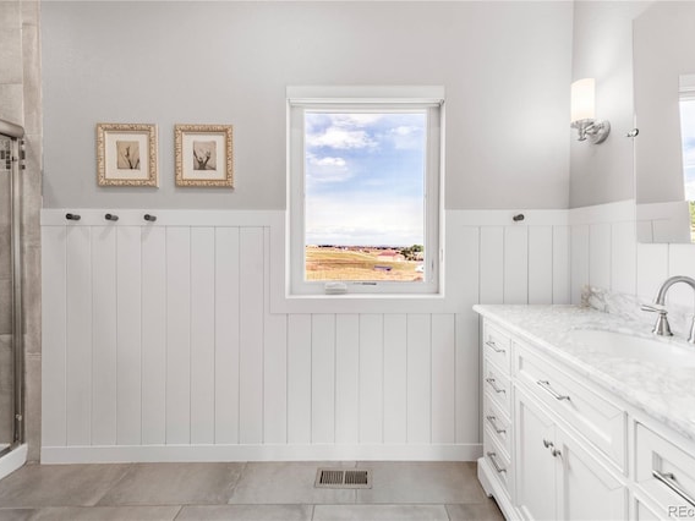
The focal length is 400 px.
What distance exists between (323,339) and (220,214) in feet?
2.84

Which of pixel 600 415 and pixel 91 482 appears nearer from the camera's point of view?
pixel 600 415

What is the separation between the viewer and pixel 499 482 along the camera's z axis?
1754 mm

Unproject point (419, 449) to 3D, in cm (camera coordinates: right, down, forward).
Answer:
(39, 102, 215)

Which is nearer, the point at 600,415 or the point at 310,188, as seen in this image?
the point at 600,415

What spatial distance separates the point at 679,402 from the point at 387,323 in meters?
1.43

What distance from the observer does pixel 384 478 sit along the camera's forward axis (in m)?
1.99

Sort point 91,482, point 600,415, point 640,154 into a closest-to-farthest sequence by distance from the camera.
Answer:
1. point 600,415
2. point 640,154
3. point 91,482

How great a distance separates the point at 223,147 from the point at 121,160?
0.53 meters

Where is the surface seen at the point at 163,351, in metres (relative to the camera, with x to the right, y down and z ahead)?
(-0.99, 0.49, 2.17)

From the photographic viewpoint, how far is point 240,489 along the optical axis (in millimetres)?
1924

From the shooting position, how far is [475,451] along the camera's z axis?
7.07 feet

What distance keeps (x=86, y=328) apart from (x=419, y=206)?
1.92 metres

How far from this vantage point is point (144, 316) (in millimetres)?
2169

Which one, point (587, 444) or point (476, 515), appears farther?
point (476, 515)

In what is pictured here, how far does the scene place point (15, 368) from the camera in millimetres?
2172

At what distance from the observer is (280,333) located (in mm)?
2175

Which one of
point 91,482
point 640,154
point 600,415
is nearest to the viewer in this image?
point 600,415

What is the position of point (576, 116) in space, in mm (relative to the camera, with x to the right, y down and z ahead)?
(1099, -688, 1902)

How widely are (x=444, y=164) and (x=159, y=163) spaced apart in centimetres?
152

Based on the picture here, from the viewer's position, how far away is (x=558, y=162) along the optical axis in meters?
2.14

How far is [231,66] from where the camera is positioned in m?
2.14

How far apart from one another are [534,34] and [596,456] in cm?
205
